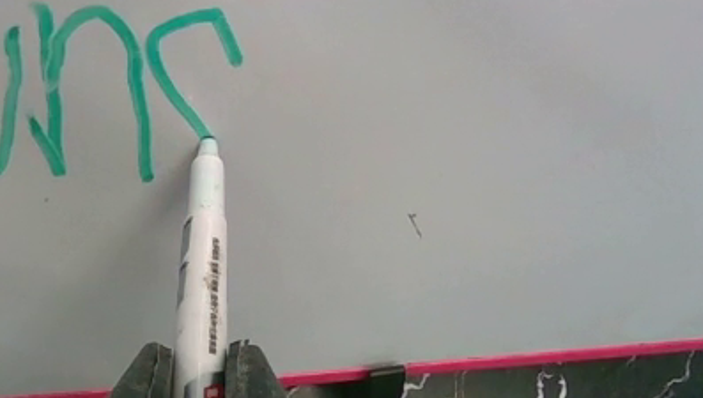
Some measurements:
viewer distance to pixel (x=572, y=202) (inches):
9
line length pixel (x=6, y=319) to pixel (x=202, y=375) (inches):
4
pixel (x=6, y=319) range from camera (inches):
8
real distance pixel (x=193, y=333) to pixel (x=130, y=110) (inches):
3
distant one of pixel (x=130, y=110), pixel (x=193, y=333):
pixel (x=130, y=110)
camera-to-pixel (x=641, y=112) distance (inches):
9
